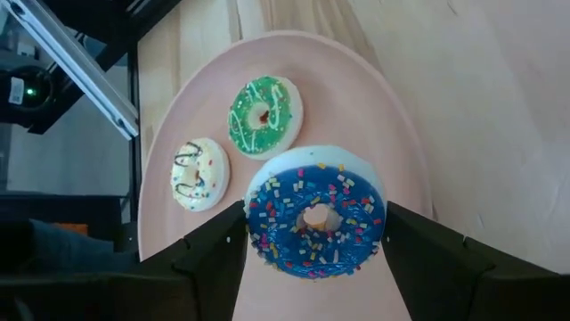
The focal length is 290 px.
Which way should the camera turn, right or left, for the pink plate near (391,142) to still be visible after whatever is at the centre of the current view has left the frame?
right

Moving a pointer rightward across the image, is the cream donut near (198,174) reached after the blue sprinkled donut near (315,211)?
no

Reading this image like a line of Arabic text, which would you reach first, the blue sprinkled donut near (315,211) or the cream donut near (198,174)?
the blue sprinkled donut

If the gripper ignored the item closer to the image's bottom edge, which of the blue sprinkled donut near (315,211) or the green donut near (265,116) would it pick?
the green donut

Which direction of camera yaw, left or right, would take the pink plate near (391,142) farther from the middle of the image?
left

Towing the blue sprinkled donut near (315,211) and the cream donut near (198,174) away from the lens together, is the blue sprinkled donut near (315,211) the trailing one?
yes

